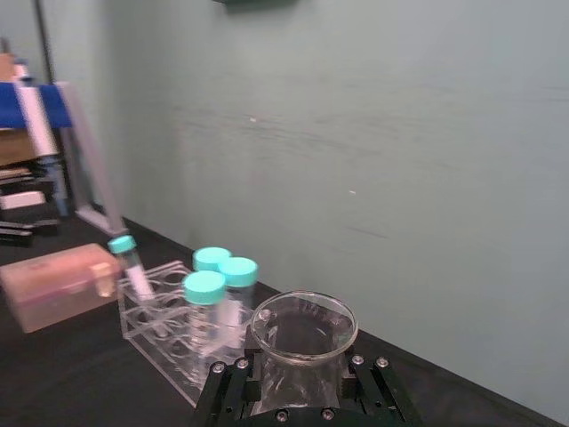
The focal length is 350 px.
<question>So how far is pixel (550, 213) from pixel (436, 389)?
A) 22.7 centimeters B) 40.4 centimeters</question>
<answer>B</answer>
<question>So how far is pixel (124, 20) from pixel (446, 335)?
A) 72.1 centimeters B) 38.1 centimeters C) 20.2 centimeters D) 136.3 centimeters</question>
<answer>D</answer>
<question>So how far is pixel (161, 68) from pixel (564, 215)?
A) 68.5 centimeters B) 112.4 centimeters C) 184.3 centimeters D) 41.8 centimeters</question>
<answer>B</answer>
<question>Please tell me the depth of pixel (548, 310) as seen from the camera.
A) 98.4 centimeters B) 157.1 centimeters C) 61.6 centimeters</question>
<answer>C</answer>
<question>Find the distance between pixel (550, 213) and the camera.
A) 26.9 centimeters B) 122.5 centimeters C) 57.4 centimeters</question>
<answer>C</answer>
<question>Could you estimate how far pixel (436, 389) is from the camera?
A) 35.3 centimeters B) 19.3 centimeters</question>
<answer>A</answer>
